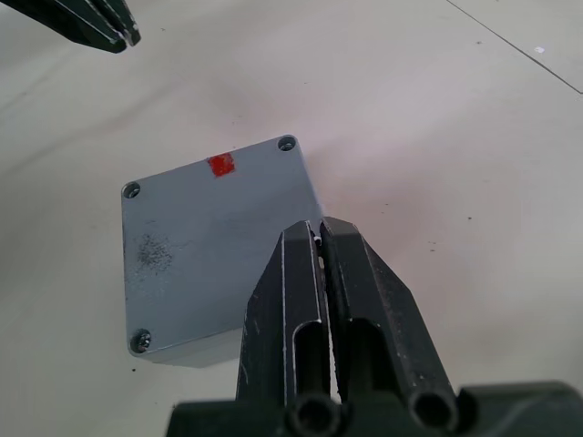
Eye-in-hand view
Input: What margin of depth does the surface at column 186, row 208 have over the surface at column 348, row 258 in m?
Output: 0.055 m
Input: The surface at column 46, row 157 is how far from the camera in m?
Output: 0.236 m
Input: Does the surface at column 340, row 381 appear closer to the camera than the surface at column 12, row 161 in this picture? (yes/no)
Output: yes
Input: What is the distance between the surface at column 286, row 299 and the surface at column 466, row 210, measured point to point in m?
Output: 0.147 m
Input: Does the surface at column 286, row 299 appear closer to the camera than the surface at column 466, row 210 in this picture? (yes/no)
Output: yes
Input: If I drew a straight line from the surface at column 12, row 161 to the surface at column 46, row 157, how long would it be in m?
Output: 0.025 m
